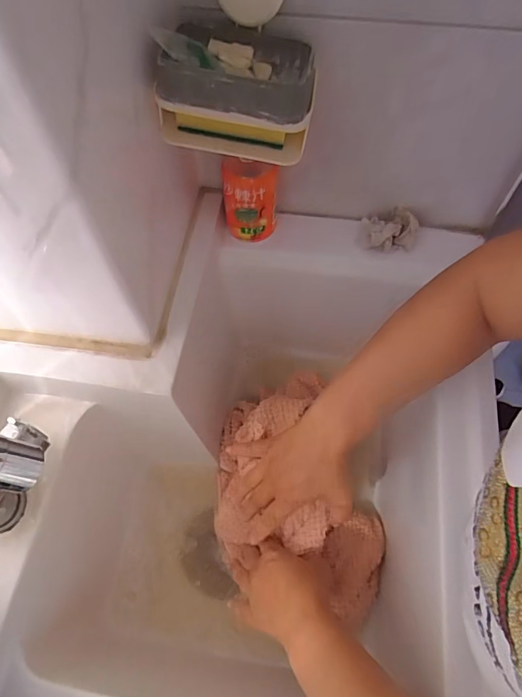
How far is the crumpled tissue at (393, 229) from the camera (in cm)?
53.6
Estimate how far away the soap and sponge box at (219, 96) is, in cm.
38.5
